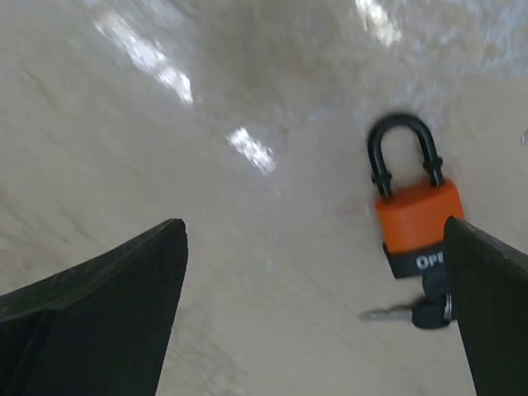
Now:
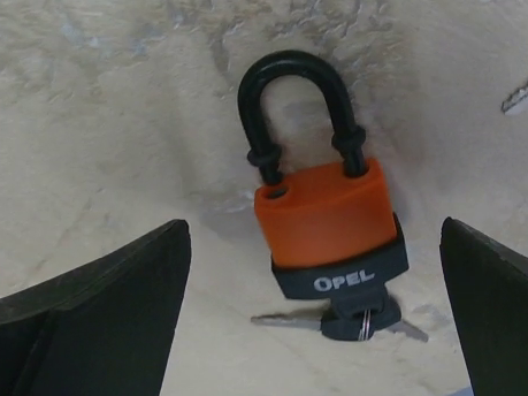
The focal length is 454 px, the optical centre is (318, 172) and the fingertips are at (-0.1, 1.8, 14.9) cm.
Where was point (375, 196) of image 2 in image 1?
[450, 199]
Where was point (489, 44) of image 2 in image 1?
[508, 104]
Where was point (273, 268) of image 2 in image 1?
[387, 254]
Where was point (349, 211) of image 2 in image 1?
[434, 209]
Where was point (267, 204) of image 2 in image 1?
[383, 208]
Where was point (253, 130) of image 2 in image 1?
[377, 160]
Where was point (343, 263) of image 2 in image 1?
[432, 246]
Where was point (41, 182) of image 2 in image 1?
[241, 207]
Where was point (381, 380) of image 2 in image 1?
[457, 378]
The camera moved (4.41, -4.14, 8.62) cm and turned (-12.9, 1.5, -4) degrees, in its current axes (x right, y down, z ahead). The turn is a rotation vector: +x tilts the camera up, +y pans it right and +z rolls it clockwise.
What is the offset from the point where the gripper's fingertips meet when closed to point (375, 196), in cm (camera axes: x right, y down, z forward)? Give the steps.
Match in image 1: (450, 199)
Lens distortion: small
Without the rotation = (450, 199) rotated by (12.9, -1.5, 4) degrees = (440, 105)
Shift in y = 105 - 196 = -91 px
Pixels from centre = 105 - 172 = -67 px
Depth = (focal length × move down - pixels from centre × move ahead) / shift = (454 × (-4.14) - (-67) × 8.62) / (-91) = (-1879.56 - (-577.54)) / (-91) = -1302.02 / (-91) = 14.3 cm
Right of the camera = (x - centre x) × depth / focal length = (375 - 318) × 14.3 / 454 = 1.8 cm
Down from the camera = (y - centre y) × depth / focal length = (196 - 172) × 14.3 / 454 = 0.8 cm
Offset = (right, down, depth) - fingertips = (1.8, 0.8, 14.3) - (-0.1, 1.8, 14.9) = (1.9, -1.0, -0.6) cm
Is that point where the fingertips would close? maybe
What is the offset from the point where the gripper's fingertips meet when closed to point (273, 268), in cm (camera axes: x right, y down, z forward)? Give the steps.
Match in image 1: (387, 254)
Lens distortion: small
Without the rotation = (387, 254) rotated by (12.9, -1.5, 4) degrees = (372, 155)
Shift in y = 155 - 268 = -113 px
Pixels from centre = 155 - 172 = -17 px
Depth = (focal length × move down - pixels from centre × move ahead) / shift = (454 × (-4.14) - (-17) × 8.62) / (-113) = (-1879.56 - (-146.54)) / (-113) = -1733.02 / (-113) = 15.3 cm
Right of the camera = (x - centre x) × depth / focal length = (273 - 318) × 15.3 / 454 = -1.5 cm
Down from the camera = (y - centre y) × depth / focal length = (268 - 172) × 15.3 / 454 = 3.2 cm
Offset = (right, down, depth) - fingertips = (-1.5, 3.2, 15.3) - (-0.1, 1.8, 14.9) = (-1.4, 1.4, 0.4) cm
Is that point where the fingertips would close? maybe
